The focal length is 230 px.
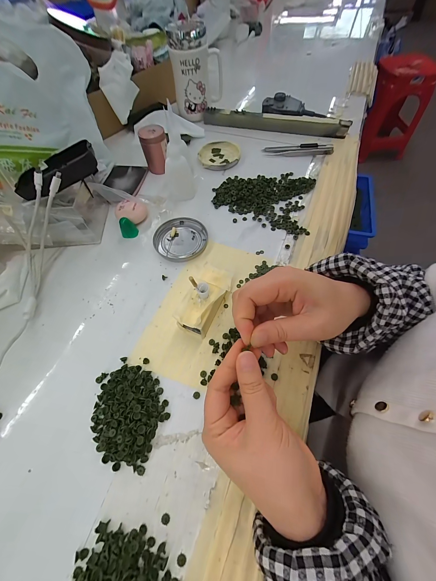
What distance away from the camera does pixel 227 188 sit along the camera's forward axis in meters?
0.387

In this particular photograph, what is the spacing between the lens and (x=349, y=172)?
0.399m

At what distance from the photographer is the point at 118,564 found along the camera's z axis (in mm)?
174

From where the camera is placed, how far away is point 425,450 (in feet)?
0.563

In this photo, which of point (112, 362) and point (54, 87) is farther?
point (54, 87)

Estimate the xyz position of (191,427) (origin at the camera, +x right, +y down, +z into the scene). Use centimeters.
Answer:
(-2.6, 13.7, 22.5)

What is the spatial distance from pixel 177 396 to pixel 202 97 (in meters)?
0.567

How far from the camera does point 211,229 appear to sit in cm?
35.0

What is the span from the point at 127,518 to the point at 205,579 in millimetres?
76

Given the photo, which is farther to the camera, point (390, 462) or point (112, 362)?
point (112, 362)

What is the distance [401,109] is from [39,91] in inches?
85.50

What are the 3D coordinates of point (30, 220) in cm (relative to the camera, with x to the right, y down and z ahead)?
(-24.0, -9.0, 28.9)

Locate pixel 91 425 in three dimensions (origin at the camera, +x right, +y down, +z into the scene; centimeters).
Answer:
(-12.7, 13.5, 22.7)

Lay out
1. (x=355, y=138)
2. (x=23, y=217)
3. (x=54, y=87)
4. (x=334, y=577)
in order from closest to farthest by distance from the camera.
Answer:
1. (x=334, y=577)
2. (x=23, y=217)
3. (x=54, y=87)
4. (x=355, y=138)

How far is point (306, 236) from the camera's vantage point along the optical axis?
13.02 inches

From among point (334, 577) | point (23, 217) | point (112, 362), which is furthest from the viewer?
point (23, 217)

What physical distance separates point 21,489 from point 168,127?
0.584 meters

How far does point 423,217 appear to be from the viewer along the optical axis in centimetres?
158.8

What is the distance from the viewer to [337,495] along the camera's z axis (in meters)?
0.170

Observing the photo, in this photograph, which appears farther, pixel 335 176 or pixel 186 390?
pixel 335 176

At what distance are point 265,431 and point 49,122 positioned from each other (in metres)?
0.557

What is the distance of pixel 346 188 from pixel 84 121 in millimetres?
470

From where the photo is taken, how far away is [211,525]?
18.7cm
